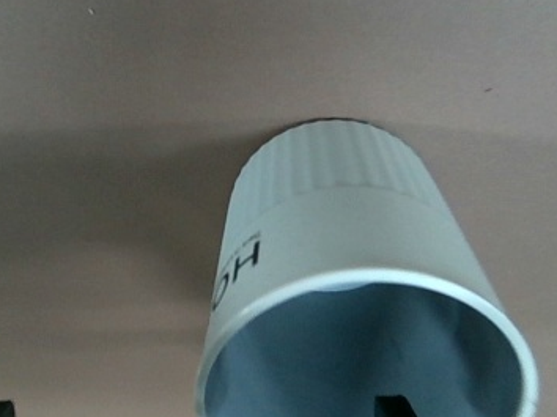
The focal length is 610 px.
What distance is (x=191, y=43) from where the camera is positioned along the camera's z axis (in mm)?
200

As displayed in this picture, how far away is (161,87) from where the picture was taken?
20.7 cm

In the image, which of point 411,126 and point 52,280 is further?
point 52,280

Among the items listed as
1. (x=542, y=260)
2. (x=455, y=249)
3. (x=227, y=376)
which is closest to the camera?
(x=455, y=249)

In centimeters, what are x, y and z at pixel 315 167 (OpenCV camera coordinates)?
(1.1, -1.2, 18.4)

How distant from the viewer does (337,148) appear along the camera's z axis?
19.4cm

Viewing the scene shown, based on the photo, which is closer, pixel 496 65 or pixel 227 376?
pixel 227 376

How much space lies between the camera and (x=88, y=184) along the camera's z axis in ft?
0.746

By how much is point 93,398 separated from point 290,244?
0.184 meters

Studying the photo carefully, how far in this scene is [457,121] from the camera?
215 millimetres

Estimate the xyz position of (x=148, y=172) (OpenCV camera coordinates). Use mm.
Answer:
(-49, -14, 225)

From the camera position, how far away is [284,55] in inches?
7.96

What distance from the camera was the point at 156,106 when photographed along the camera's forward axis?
8.30 inches

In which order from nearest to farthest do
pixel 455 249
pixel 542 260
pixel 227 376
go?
pixel 455 249, pixel 227 376, pixel 542 260

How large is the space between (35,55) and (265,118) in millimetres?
82

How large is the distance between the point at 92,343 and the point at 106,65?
13.0 cm

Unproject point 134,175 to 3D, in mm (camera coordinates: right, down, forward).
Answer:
(-54, -12, 225)

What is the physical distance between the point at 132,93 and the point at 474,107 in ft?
0.387

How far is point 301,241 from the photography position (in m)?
0.150

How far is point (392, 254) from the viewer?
0.463 ft

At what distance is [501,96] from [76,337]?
7.84 inches

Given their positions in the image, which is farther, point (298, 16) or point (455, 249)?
point (298, 16)
